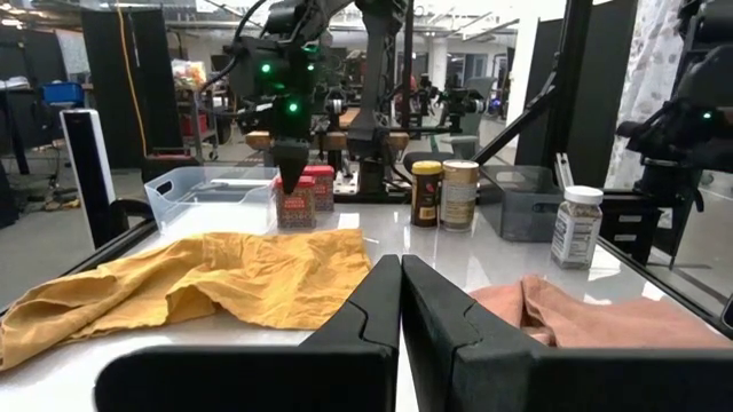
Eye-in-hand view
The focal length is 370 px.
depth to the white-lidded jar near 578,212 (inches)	18.8
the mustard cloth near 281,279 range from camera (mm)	455
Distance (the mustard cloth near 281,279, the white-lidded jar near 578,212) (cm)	38.9
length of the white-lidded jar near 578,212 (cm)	11.1
